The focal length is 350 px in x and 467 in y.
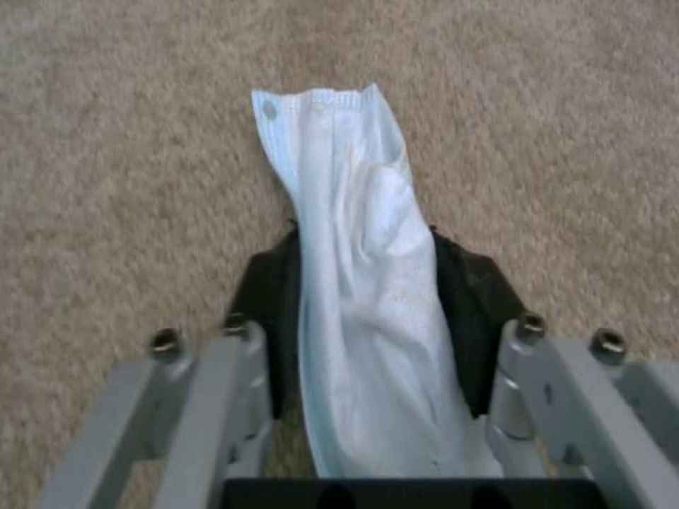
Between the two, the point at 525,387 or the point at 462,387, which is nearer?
the point at 525,387

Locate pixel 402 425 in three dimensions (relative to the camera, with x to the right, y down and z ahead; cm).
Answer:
(1.8, 3.7, 9.9)

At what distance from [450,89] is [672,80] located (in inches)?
5.65

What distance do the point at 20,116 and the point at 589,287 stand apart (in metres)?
0.242

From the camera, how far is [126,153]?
14.4 cm

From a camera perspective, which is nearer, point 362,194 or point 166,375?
point 166,375

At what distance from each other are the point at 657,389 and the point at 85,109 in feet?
0.681

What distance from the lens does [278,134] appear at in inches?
5.70

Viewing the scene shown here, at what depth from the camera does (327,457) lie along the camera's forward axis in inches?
3.84

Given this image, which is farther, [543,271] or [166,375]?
[543,271]

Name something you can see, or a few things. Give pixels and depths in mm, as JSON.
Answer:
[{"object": "pale blue-white face mask", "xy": [361, 268], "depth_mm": 117}]

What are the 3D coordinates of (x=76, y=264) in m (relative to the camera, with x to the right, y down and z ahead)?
(-0.094, 0.003, 0.122)

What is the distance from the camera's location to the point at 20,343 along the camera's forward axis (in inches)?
4.26

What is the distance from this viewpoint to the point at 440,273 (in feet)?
0.371

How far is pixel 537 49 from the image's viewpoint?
20.8 centimetres

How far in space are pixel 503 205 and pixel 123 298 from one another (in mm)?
152

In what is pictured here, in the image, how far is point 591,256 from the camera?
5.60 inches

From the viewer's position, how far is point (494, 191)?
153 millimetres
